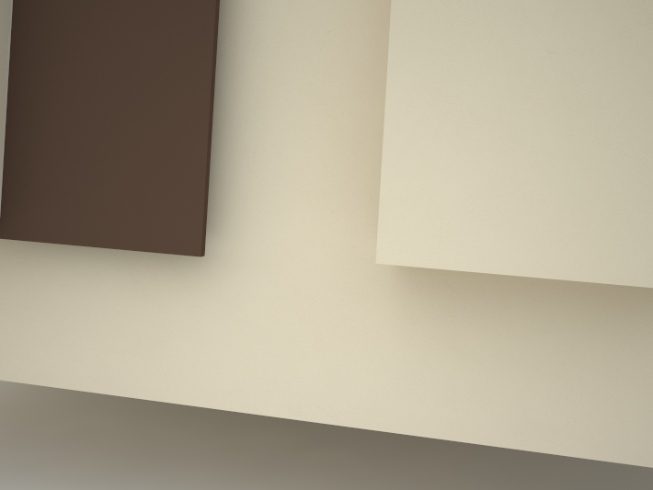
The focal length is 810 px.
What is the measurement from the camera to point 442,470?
4703mm

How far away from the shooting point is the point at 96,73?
3.07 meters

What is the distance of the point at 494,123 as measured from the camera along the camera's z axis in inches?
102

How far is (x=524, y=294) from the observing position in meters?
2.90

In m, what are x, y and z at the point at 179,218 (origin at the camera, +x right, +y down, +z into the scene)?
(-0.55, -0.10, 3.04)

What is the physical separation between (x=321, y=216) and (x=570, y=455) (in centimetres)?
121

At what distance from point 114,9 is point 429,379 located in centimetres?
181

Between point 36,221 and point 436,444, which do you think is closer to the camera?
point 36,221

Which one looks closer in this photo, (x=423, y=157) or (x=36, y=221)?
(x=423, y=157)

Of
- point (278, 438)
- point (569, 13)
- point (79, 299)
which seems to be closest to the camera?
point (569, 13)

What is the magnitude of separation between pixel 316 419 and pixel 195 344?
547 mm

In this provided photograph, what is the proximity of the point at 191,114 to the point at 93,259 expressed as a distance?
0.75 meters

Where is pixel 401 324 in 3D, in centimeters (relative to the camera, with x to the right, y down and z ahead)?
(27, 29, 302)

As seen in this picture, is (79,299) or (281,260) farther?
(79,299)

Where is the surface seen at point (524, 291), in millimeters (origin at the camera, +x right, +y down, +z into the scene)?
(700, 164, 2902)

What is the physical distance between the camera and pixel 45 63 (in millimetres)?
3116

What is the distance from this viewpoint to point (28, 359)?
3387 mm

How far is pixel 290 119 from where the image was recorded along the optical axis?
9.98 ft

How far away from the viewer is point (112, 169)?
3.09 m

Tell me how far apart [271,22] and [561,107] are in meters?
1.14

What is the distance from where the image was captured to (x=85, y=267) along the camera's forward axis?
10.8 feet

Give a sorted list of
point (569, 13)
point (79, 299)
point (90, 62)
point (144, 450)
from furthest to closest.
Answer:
point (144, 450) → point (79, 299) → point (90, 62) → point (569, 13)

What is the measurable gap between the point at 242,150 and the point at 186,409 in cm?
286
